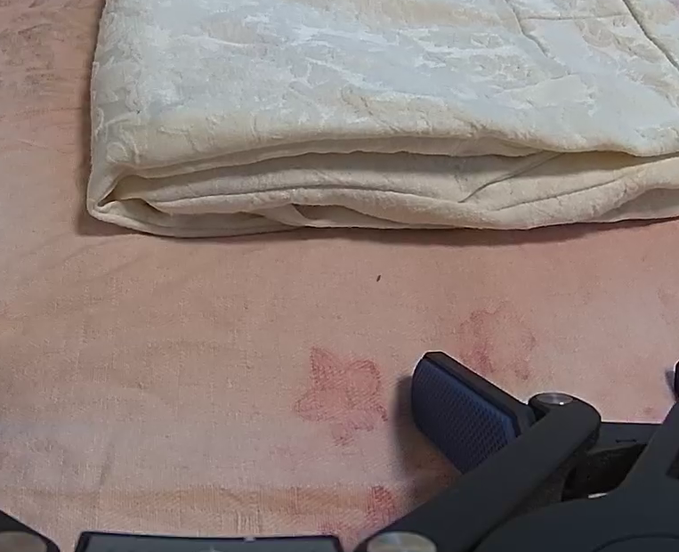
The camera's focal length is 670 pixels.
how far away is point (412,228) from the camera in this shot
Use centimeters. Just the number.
19.9
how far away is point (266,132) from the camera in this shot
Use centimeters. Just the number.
16.8
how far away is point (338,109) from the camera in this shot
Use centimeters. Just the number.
17.4
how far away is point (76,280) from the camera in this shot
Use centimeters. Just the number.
16.4
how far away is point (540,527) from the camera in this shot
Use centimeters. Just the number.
7.1
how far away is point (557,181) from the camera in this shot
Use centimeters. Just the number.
20.2
